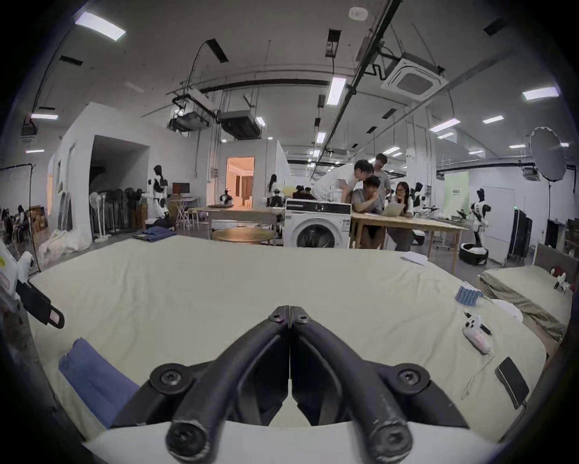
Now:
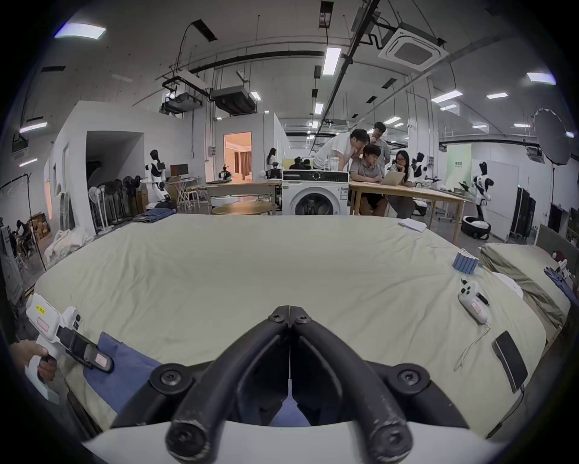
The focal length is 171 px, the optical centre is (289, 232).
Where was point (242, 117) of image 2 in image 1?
[246, 141]
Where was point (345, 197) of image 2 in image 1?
[346, 229]
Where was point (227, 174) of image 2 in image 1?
[228, 198]
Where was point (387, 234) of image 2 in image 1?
[391, 269]
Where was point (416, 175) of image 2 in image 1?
[415, 205]
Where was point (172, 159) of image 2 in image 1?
[175, 177]
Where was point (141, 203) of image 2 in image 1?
[141, 217]
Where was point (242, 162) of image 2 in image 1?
[242, 186]
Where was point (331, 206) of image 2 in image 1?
[332, 237]
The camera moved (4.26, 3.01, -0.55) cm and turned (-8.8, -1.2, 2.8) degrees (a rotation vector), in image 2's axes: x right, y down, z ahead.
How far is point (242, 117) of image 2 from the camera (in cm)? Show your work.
In image 1: (246, 141)
Lens distortion: too large to triangulate
Depth ≈ 535.8 cm
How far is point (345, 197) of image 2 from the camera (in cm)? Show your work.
In image 1: (346, 229)
Lens distortion: small
Corrected for the turn = (346, 229) rotated by (8.8, 1.2, -2.8) degrees = (350, 199)
Shift in x = 350 - 345 = 5 px, too small to triangulate
Depth ≈ 144.5 cm
